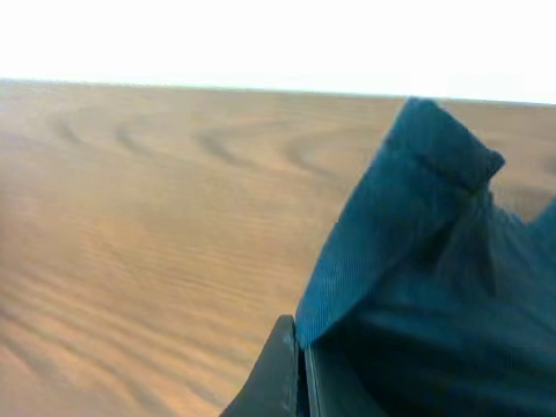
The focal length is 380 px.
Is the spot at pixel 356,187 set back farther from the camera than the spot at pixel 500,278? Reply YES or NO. YES.
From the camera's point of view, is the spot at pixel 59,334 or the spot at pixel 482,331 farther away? The spot at pixel 59,334.
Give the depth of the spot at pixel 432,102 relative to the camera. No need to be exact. 0.39 meters.
